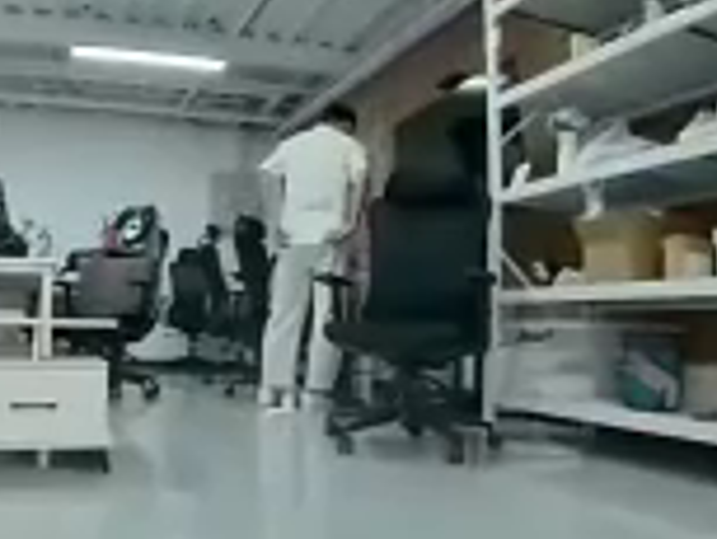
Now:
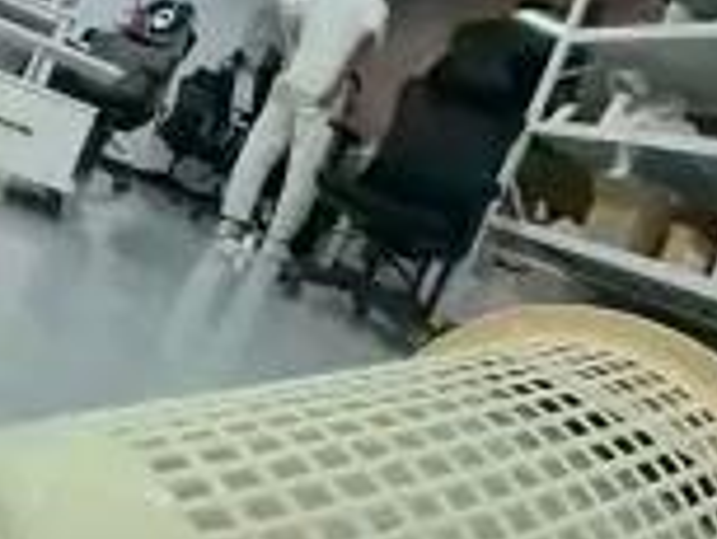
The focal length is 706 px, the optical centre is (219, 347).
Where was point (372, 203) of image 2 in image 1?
[383, 335]
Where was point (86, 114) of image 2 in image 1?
[100, 364]
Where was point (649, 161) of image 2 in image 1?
[616, 190]
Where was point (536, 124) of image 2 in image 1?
[502, 194]
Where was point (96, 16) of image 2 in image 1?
[72, 246]
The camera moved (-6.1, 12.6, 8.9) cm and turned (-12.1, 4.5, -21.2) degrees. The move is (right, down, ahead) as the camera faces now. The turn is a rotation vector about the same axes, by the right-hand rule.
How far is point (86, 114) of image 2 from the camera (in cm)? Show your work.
In image 1: (100, 364)
Lens distortion: too large to triangulate
Depth by eye: about 181.0 cm
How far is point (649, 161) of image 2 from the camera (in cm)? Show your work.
In image 1: (616, 190)
Lens distortion: too large to triangulate
Depth by eye: about 230.9 cm
